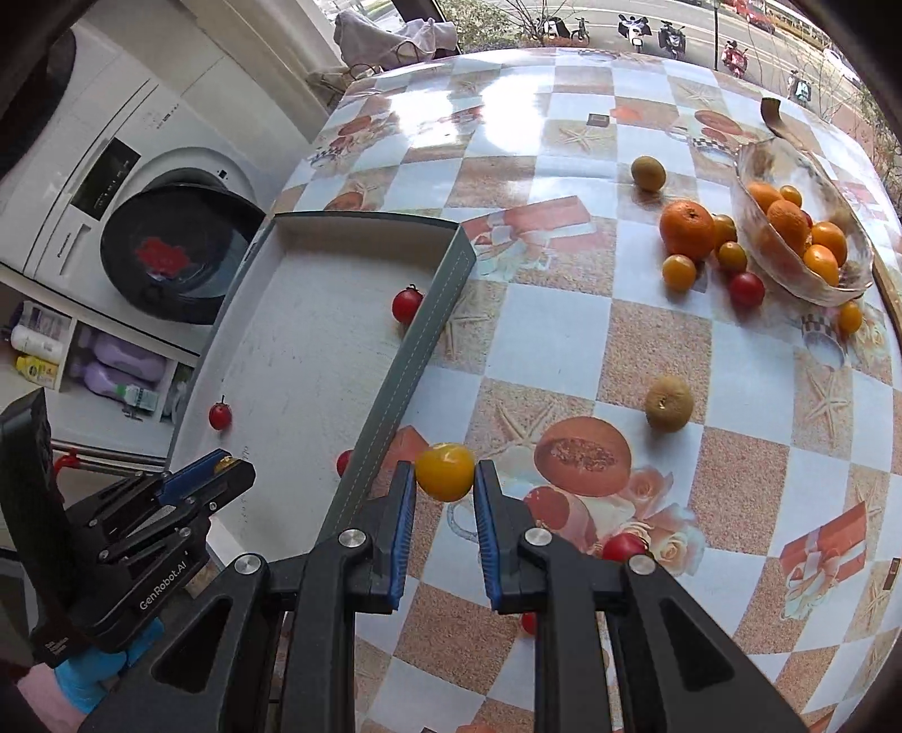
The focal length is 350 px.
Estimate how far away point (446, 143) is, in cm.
27.3
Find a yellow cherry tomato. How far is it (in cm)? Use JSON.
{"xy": [443, 469], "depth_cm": 11.3}
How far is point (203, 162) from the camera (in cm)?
65.0
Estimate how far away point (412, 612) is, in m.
0.178
